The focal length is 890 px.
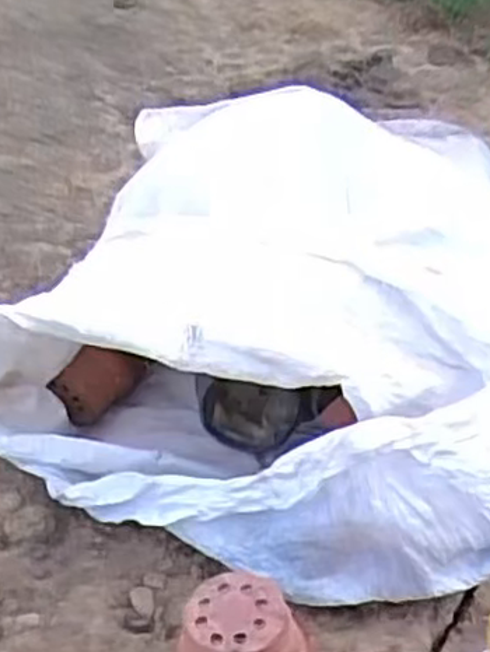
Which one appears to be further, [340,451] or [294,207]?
[294,207]

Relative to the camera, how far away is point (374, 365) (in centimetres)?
81.9

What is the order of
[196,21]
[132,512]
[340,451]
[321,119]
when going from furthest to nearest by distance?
[196,21] → [321,119] → [132,512] → [340,451]

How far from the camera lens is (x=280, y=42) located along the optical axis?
220.5cm

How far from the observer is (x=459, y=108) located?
177.6cm

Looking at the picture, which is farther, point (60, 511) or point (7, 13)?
point (7, 13)

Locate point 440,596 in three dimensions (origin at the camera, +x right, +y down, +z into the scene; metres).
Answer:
(0.175, 0.243, 0.773)

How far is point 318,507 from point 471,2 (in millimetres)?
2061

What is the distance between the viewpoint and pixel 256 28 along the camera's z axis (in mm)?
2295

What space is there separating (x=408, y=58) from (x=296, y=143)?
117.2 cm

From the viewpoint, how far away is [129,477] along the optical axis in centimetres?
84.0

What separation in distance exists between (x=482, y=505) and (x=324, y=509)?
0.131 meters

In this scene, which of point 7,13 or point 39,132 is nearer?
point 39,132

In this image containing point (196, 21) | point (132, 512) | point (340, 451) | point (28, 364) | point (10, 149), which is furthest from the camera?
point (196, 21)

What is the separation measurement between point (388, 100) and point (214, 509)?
1.276 m

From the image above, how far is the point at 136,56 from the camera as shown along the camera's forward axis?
216.9 cm

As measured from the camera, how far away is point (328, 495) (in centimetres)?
71.1

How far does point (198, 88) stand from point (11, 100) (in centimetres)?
40.7

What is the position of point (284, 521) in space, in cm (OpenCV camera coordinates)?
(3.4, 16.7, 74.9)

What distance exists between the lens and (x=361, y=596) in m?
0.775

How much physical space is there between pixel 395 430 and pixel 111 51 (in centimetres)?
178.2

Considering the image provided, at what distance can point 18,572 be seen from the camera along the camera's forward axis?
2.860 feet

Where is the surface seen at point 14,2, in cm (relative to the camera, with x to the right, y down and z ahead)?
(-61.0, -85.8, 251.1)
